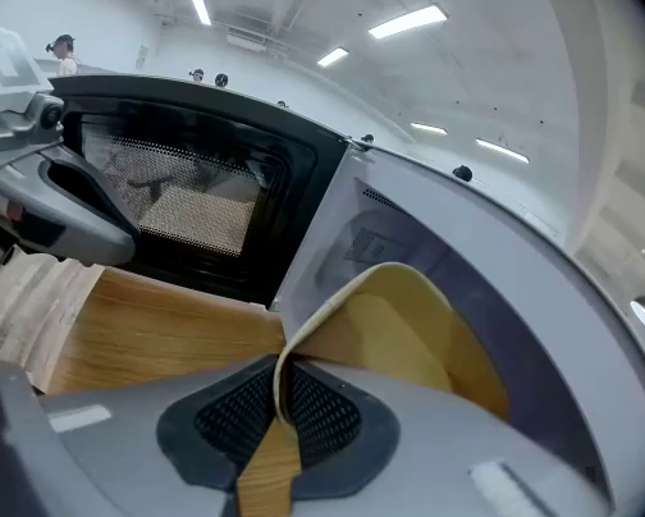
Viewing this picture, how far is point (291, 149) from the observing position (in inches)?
6.20

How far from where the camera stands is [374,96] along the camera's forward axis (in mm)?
4246

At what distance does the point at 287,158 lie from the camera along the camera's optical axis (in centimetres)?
16.3

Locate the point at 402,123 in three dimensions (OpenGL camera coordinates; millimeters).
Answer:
(2377, 3762, -4742)

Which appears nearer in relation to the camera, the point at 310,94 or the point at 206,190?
the point at 206,190

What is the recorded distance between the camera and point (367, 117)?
462.5 cm

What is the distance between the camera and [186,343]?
180mm

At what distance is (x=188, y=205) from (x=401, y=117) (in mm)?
6376

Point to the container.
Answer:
[419, 334]

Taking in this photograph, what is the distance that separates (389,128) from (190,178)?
629.1cm

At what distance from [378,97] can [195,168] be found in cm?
610.0

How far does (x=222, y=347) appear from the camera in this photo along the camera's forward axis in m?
0.203

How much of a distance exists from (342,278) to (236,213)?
0.177 metres

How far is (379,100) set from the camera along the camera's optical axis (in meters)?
4.320

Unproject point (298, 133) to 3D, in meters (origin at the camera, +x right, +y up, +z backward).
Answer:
(-0.017, 0.109, -0.150)

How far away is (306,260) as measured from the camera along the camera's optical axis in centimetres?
22.7

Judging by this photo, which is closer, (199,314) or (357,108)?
(199,314)

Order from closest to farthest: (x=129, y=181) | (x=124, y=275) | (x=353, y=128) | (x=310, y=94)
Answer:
1. (x=129, y=181)
2. (x=124, y=275)
3. (x=310, y=94)
4. (x=353, y=128)
